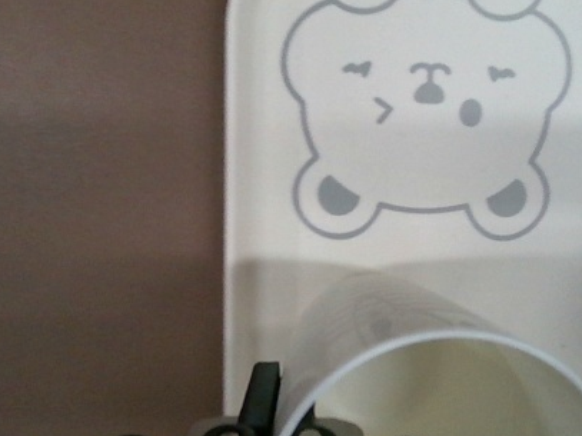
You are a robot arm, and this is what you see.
camera range to point (579, 135) - 19.6 cm
point (109, 69) / point (216, 333) distance - 10.0 cm
Distance (point (148, 222), point (149, 10)) - 7.3 cm
